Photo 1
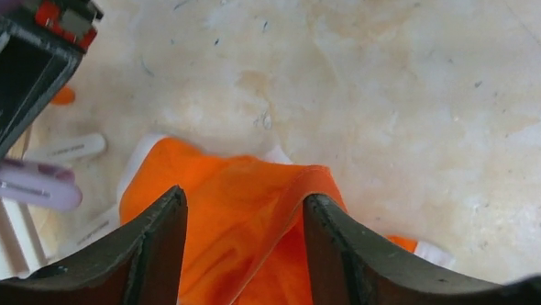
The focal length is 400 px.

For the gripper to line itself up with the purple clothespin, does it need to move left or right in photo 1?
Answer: left
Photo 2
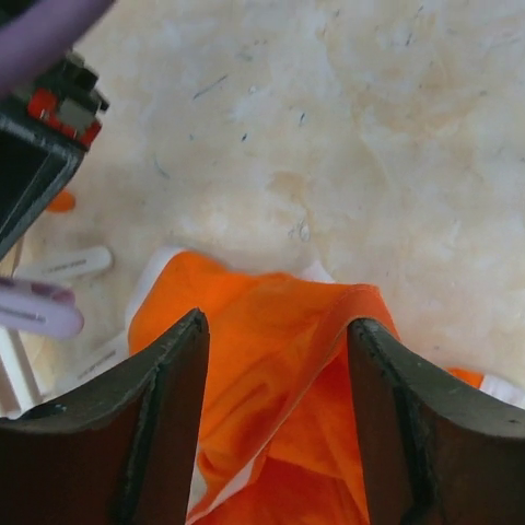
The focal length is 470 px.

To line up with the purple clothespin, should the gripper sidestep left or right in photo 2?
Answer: left
